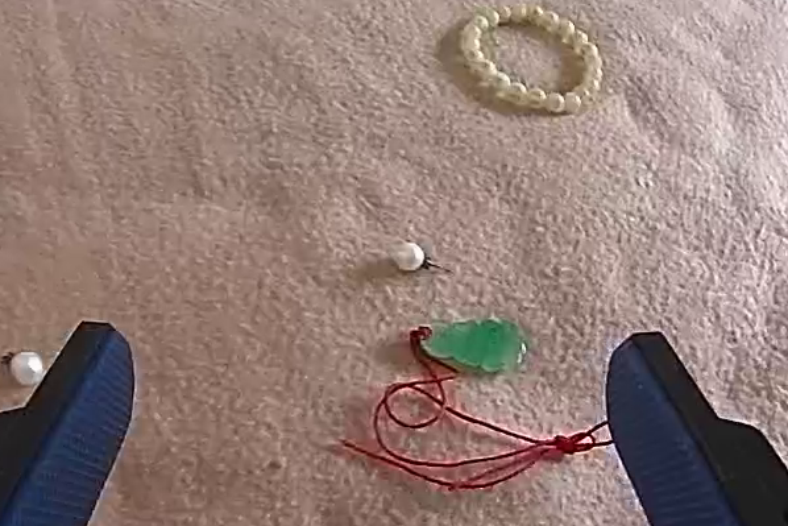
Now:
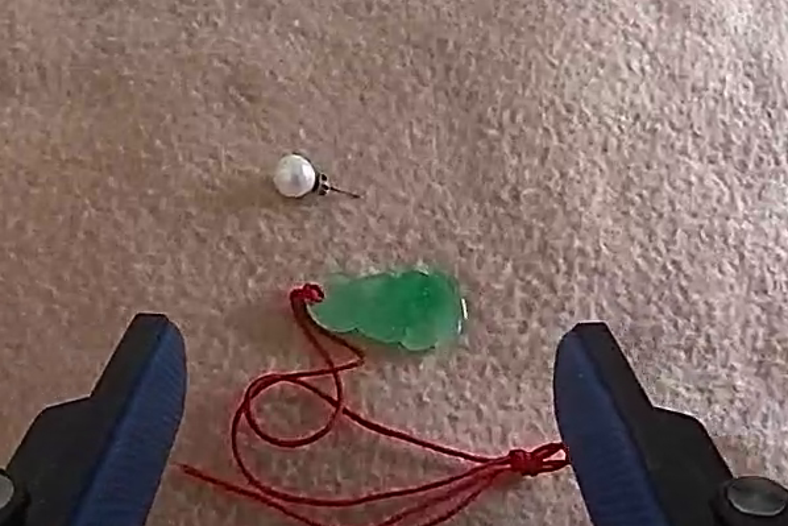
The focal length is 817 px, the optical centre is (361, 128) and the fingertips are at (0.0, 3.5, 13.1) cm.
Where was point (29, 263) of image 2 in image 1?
[231, 311]
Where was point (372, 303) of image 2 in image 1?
[462, 340]
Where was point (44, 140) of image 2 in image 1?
[232, 229]
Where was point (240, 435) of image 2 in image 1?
[379, 422]
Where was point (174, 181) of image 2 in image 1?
[328, 259]
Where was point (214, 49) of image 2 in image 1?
[346, 169]
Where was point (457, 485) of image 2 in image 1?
[520, 457]
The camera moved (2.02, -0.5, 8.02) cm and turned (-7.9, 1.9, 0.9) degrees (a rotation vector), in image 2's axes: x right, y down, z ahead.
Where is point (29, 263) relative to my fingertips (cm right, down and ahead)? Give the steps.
Same point in image 1: (231, 311)
Lens distortion: too large to triangulate
Estimated depth ≈ 14.5 cm
Right of the camera ≈ -6.3 cm
Down from the camera ≈ 2.6 cm
Offset = (right, down, depth) - fingertips = (-6.3, 2.6, 14.5) - (0.0, 3.5, 13.1) = (-6.3, -0.9, 1.4) cm
Between the fingers? no
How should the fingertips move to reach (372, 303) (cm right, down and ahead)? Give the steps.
Same point in image 1: (462, 340)
Lens distortion: too large to triangulate
Estimated depth ≈ 15.5 cm
Right of the camera = (x - centre x) × depth / focal length = (372 - 361) × 15.5 / 817 = 0.2 cm
Down from the camera = (y - centre y) × depth / focal length = (303 - 128) × 15.5 / 817 = 3.3 cm
Offset = (right, down, depth) - fingertips = (0.2, 3.3, 15.5) - (0.0, 3.5, 13.1) = (0.2, -0.2, 2.4) cm
Between the fingers? no
